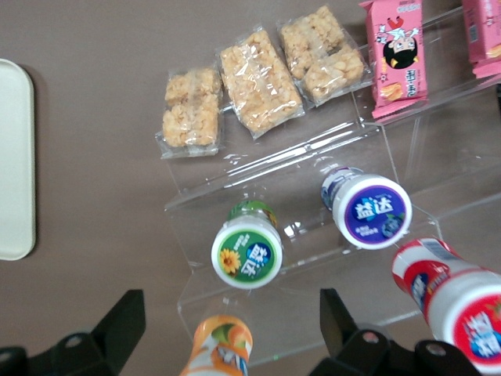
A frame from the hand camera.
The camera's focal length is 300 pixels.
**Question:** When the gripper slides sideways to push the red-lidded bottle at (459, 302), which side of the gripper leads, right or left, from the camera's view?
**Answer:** right

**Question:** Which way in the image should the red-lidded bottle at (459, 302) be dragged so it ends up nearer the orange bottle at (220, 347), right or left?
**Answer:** left

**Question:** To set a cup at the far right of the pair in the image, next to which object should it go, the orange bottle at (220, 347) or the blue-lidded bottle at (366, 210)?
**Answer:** the blue-lidded bottle

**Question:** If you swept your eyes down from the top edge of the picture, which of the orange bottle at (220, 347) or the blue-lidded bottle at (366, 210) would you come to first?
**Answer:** the blue-lidded bottle

